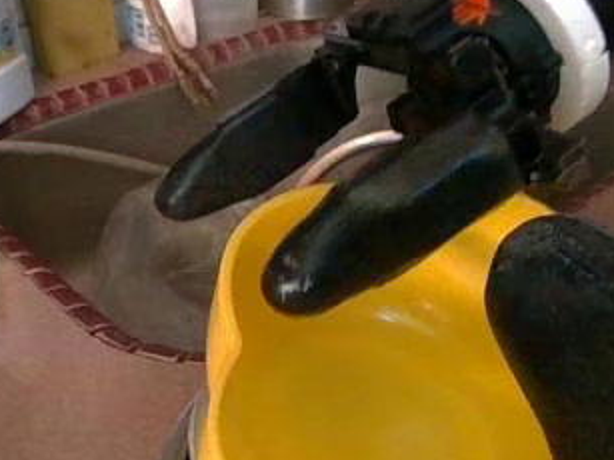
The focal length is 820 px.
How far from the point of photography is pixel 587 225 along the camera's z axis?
10.2 cm

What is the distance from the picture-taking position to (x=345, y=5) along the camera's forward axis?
0.709 metres

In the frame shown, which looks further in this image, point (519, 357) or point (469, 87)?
point (469, 87)

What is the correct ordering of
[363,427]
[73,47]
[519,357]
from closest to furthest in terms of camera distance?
1. [519,357]
2. [363,427]
3. [73,47]

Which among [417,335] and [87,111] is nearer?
[417,335]

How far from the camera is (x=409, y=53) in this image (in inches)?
9.20

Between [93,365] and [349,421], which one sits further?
[93,365]

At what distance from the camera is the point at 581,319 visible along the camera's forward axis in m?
0.088

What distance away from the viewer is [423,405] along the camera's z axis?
231mm

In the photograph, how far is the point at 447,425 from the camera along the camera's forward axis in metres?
0.227

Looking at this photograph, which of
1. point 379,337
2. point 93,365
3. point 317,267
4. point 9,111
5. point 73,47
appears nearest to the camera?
point 317,267

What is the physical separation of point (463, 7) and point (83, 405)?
0.184 meters

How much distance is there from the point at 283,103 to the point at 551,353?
0.184 m

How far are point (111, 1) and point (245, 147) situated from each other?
0.392 meters

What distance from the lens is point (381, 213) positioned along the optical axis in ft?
0.641

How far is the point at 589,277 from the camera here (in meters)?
0.090

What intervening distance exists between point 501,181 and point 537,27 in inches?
2.10

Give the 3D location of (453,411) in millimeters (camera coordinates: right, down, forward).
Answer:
(39, 49, 231)

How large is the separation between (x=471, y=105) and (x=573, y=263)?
0.133m

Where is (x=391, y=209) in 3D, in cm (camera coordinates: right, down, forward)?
(1.9, -0.5, 19.6)

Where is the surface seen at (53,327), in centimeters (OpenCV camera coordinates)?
(-10.5, 4.0, 32.5)

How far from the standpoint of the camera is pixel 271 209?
0.224m
